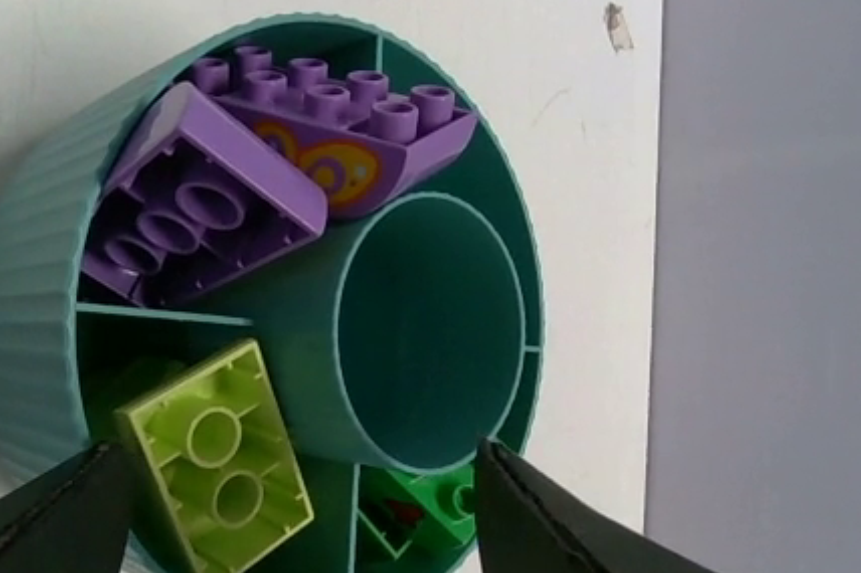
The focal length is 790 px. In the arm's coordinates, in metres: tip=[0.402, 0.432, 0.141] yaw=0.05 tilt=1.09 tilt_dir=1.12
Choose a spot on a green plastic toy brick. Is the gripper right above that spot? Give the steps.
Green plastic toy brick: pixel (210, 439)
Where the gripper would land: (226, 449)
Error right in the picture ≈ -0.002 m
Error up in the picture ≈ 0.002 m
Picture right, in the arm's axes = (cos(yaw), sin(yaw)) = (cos(0.05), sin(0.05)) = (0.999, 0.050)
Picture up, in the arm's axes = (-sin(yaw), cos(yaw)) = (-0.050, 0.999)
Move = error right × picture right + error up × picture up = -0.002 × (0.999, 0.050) + 0.002 × (-0.050, 0.999) = (-0.002, 0.002) m
New position = tip + move = (0.402, 0.432) + (-0.002, 0.002) = (0.400, 0.434) m
Length of the move = √((-0.002)² + 0.002²) = 0.003 m
Lined up (within 0.02 m)? 0.003 < 0.02, so yes
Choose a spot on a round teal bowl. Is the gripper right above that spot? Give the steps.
Round teal bowl: pixel (37, 334)
Where the gripper would land: (226, 449)
Error right in the picture ≈ -0.034 m
Error up in the picture ≈ 0.024 m
Picture right, in the arm's axes = (cos(yaw), sin(yaw)) = (cos(0.05), sin(0.05)) = (0.999, 0.050)
Picture up, in the arm's axes = (-sin(yaw), cos(yaw)) = (-0.050, 0.999)
Move = error right × picture right + error up × picture up = -0.034 × (0.999, 0.050) + 0.024 × (-0.050, 0.999) = (-0.035, 0.022) m
New position = tip + move = (0.402, 0.432) + (-0.035, 0.022) = (0.367, 0.454) m
Length of the move = √((-0.035)² + 0.022²) = 0.041 m
Lined up (within 0.02 m)? 0.041 ≥ 0.02, so no
